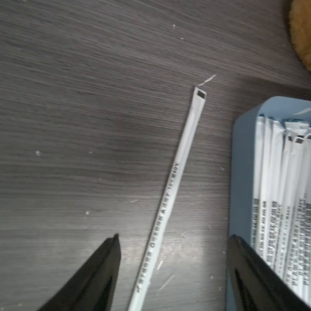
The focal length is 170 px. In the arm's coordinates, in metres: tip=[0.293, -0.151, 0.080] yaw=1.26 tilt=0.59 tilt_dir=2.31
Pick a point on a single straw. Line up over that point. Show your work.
Single straw: pixel (169, 194)
Spot straight below the gripper: (146, 212)
Offset right in the picture ≈ 0.022 m
Offset up in the picture ≈ 0.014 m
Picture right, in the arm's axes = (cos(yaw), sin(yaw)) = (cos(1.26), sin(1.26)) = (0.306, 0.952)
Picture up, in the arm's axes = (-sin(yaw), cos(yaw)) = (-0.952, 0.306)
Move = offset right × picture right + offset up × picture up = 0.022 × (0.306, 0.952) + 0.014 × (-0.952, 0.306) = (-0.007, 0.025) m
New position = tip + move = (0.293, -0.151) + (-0.007, 0.025) = (0.286, -0.126) m
Distance to move = √((-0.007)² + 0.025²) = 0.026 m
Lined up to begin with (within 0.02 m)? 0.026 ≥ 0.02, so no
